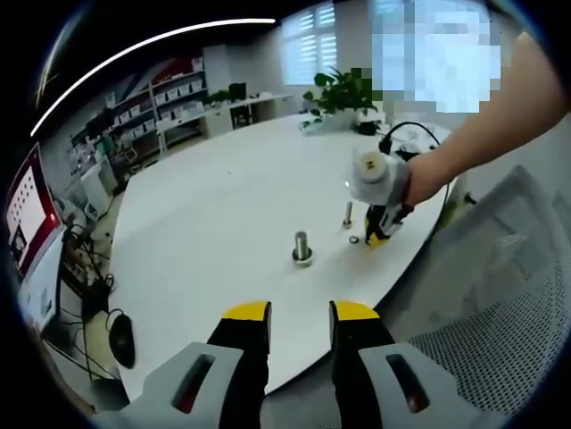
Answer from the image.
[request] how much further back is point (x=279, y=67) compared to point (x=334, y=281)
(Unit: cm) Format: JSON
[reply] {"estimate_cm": 284.0}
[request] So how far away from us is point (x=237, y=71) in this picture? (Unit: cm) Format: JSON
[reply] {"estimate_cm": 370.1}
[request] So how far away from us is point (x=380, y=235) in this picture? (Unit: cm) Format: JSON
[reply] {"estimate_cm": 29.8}
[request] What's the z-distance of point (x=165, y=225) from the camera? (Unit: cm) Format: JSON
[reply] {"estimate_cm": 42.9}
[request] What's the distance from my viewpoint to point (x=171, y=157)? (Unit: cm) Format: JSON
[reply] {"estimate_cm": 87.6}
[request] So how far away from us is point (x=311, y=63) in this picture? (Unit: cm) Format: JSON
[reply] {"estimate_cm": 257.3}
